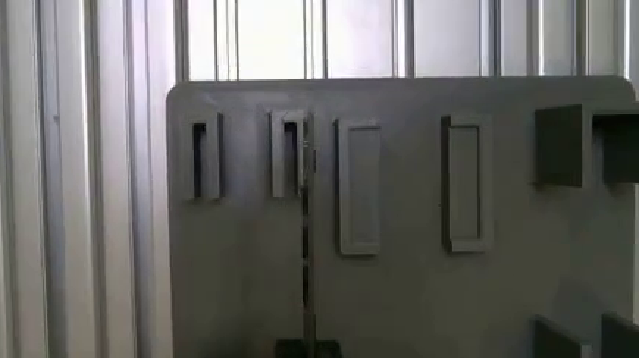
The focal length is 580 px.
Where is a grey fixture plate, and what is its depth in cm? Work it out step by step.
Position in the image: (435, 275)
Edges: (173, 260), (633, 267)
Span in pixels = √((633 - 173)² + (267 - 260)²) = 460 px
True span ≈ 20.6 cm
Distance = focal length · true span / span in pixels = 580 · 20.6 / 460 = 26.0 cm
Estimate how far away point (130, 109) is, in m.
0.258
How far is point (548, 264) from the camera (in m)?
0.256
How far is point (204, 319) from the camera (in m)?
0.253
